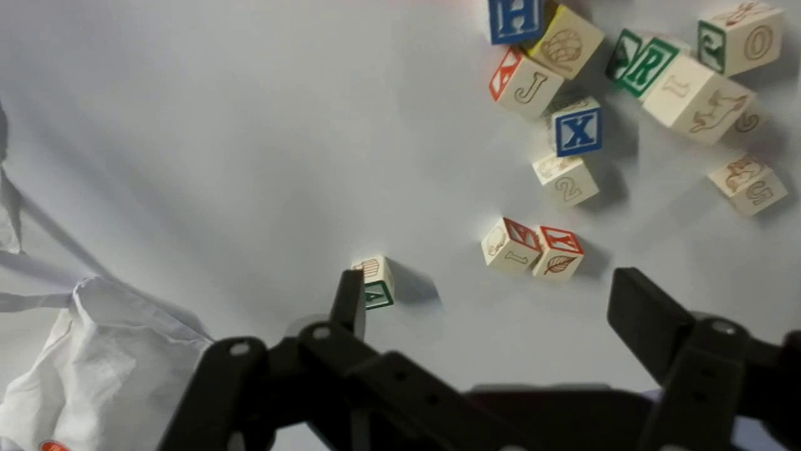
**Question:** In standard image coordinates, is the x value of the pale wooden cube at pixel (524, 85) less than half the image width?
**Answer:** No.

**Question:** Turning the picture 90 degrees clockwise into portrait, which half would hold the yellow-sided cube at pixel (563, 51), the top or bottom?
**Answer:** Bottom.

